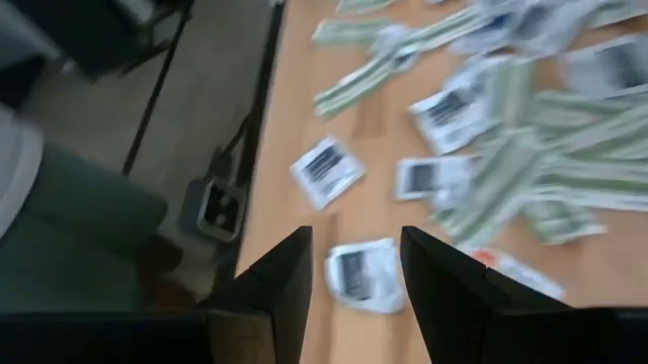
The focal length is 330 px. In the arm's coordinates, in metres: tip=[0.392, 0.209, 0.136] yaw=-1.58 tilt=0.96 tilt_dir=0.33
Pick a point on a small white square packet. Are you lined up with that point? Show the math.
Small white square packet: at (362, 273)
Spot straight below the gripper: (432, 303)
Offset right in the picture ≈ -0.047 m
Offset up in the picture ≈ 0.024 m
Picture right, in the arm's axes = (cos(yaw), sin(yaw)) = (cos(-1.58), sin(-1.58)) = (-0.009, -1.000)
Picture up, in the arm's axes = (-sin(yaw), cos(yaw)) = (1.000, -0.009)
Move = offset right × picture right + offset up × picture up = -0.047 × (-0.009, -1.000) + 0.024 × (1.000, -0.009) = (0.024, 0.047) m
New position = tip + move = (0.392, 0.209) + (0.024, 0.047) = (0.416, 0.256) m
Distance to move = √(0.024² + 0.047²) = 0.053 m
Lined up (within 0.02 m)? 0.053 ≥ 0.02, so no
